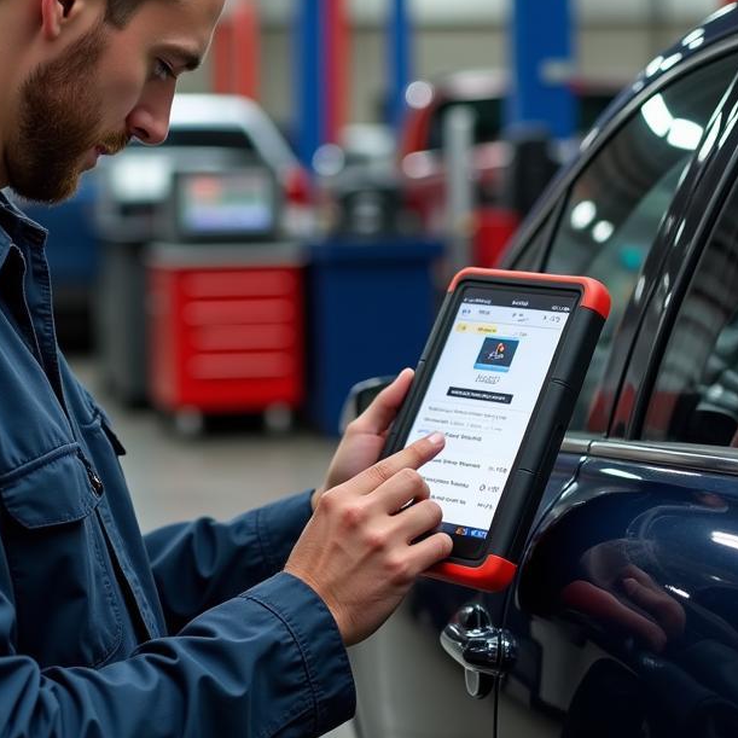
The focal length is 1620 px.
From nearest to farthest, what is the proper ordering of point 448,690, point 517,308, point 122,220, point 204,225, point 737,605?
1. point 737,605
2. point 517,308
3. point 448,690
4. point 204,225
5. point 122,220

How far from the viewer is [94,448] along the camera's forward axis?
1.53 meters

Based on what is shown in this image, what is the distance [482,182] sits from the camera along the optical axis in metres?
9.00

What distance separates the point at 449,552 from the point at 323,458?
658 cm

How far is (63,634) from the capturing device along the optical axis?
1.29 m

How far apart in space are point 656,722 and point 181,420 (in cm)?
745

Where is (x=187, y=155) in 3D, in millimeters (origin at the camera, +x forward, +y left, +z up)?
(11425, 1292, 1524)

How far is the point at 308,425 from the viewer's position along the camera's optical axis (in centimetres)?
904

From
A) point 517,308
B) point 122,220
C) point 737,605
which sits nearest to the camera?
point 737,605

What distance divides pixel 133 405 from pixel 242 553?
317 inches

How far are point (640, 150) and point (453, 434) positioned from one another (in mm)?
598

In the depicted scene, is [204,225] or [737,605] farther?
[204,225]

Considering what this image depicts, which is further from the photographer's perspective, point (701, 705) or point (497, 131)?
point (497, 131)

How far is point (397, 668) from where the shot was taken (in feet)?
7.10

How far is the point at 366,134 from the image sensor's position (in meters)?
23.4

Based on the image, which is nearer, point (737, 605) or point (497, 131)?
point (737, 605)

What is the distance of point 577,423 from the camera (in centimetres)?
205

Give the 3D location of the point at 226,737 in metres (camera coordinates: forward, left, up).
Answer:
(1.24, 0.11, -0.28)

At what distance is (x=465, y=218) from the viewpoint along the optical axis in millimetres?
8178

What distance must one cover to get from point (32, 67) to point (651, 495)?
2.24 ft

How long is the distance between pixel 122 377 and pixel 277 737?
336 inches

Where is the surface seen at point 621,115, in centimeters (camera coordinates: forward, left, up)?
(201, -31, 32)

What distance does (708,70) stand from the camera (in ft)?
5.98
